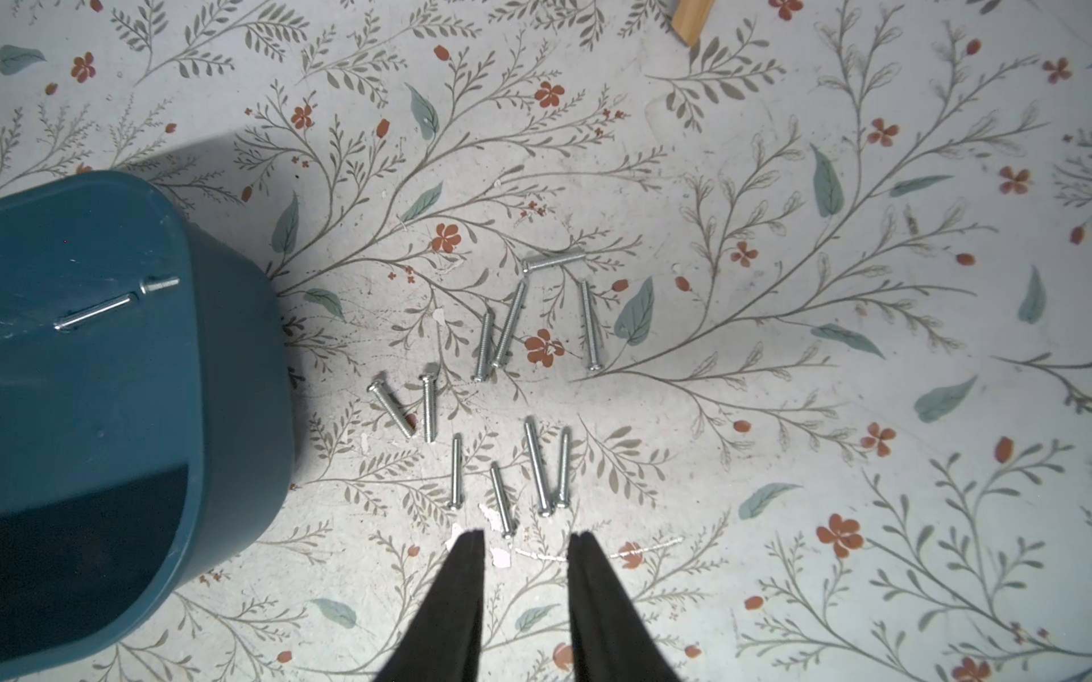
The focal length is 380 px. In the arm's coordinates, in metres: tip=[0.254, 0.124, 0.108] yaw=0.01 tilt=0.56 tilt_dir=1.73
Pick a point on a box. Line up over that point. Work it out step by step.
Box: pixel (242, 366)
Where the gripper would land: (549, 458)
Error right in the image ≈ -0.126 m
Error up in the image ≈ 0.042 m
Image right, in the arm's axes = (cos(yaw), sin(yaw)) = (cos(0.01), sin(0.01)) = (1.000, 0.010)
Image up, in the arm's axes = (-sin(yaw), cos(yaw)) = (-0.010, 1.000)
Move = error right * image right + error up * image up = -0.126 * (1.000, 0.010) + 0.042 * (-0.010, 1.000) = (-0.126, 0.041) m
New position = tip + move = (0.254, 0.124) + (-0.126, 0.041) = (0.128, 0.165) m
Length of the move = sqrt((-0.126)^2 + 0.041^2) = 0.133 m
Lined up before the move (within 0.02 m)? 0.133 >= 0.02, so no
